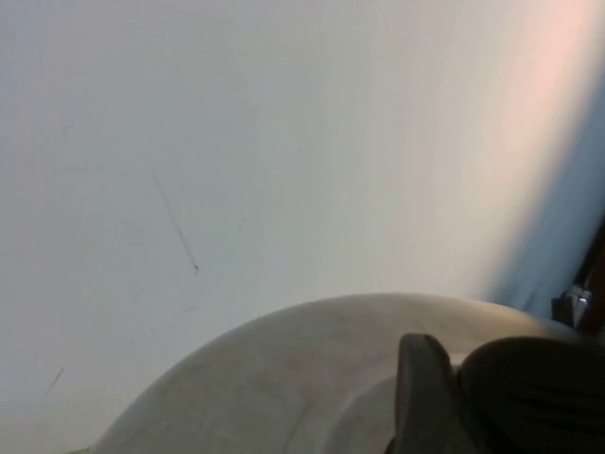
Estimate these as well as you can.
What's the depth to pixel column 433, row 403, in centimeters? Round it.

8 cm

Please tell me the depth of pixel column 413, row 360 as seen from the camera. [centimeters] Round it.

10 cm

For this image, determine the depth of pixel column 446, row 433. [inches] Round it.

3 in

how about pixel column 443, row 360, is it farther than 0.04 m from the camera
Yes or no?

Yes

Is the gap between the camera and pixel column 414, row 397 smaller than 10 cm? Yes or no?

Yes

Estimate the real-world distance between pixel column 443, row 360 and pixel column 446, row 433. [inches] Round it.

1 in

